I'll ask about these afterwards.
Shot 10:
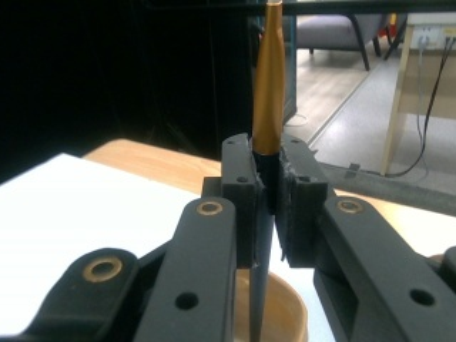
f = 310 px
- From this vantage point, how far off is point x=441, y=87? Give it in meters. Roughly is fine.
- around 1.2 meters
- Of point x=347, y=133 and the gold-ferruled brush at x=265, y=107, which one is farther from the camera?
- point x=347, y=133
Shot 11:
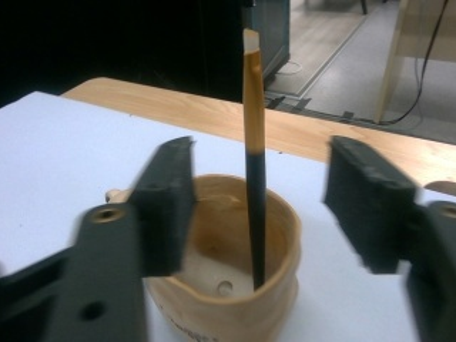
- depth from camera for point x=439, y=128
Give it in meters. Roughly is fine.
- around 1.4 meters
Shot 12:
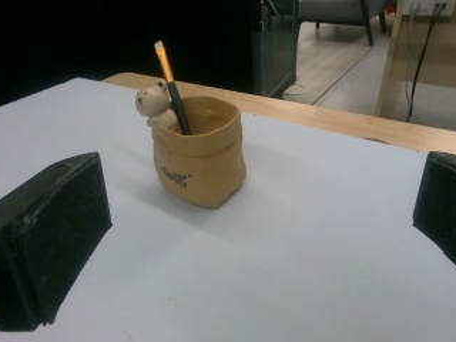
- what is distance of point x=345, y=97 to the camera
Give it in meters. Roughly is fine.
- around 2.0 meters
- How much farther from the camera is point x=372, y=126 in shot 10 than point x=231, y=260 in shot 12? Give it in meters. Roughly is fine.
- 1.7 meters
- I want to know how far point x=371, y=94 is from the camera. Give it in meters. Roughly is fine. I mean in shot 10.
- around 2.4 meters
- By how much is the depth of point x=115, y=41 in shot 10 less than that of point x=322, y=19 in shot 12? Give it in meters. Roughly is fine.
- 1.8 meters
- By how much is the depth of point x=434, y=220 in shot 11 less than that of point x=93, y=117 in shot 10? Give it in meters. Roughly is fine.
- 1.1 meters
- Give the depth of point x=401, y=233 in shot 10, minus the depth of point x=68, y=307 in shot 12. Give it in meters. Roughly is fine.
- 0.1 meters
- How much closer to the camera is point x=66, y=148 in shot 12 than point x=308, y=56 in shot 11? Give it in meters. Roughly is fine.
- 1.8 meters
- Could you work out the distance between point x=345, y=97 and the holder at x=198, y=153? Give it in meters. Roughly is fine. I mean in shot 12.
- around 2.0 meters
